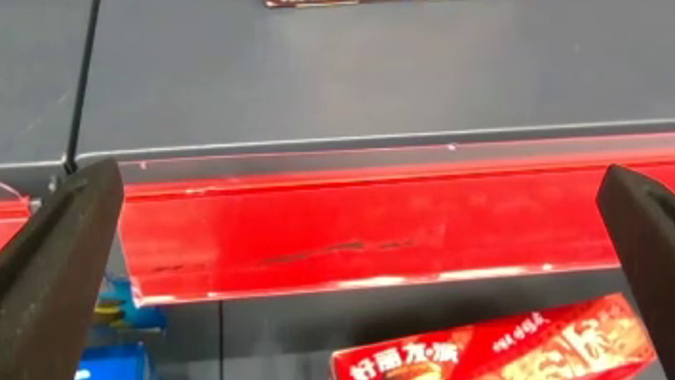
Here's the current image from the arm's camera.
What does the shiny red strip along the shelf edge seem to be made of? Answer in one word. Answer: Plastic
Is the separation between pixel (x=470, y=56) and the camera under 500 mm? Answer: yep
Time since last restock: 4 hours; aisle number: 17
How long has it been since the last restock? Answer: 4 hours
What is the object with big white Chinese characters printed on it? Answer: It is a red box of packaged snack pies.
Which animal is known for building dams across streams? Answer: Beavers are known for building dams across streams.
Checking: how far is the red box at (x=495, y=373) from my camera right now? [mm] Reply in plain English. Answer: 450 mm.
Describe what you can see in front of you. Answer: I see dark grey shelves with a long, glossy red strip running along the edge of one of them. A red package with Chinese writing sits on the lower shelf, and some blue packaging is partly in view at the lower left. My two dark gripper fingers show at the left and right edges.
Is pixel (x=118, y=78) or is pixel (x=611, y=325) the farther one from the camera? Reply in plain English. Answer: It's pixel (x=611, y=325).
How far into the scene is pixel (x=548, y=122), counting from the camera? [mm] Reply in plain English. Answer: 189 mm, roughly.
